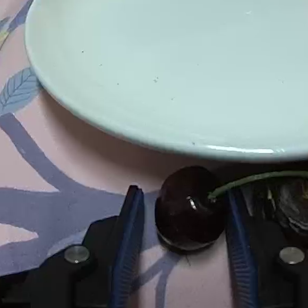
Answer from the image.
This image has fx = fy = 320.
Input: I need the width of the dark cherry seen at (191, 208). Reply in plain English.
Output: Close to 1.0 inches.
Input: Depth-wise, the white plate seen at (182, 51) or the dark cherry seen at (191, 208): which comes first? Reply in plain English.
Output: Going with the dark cherry.
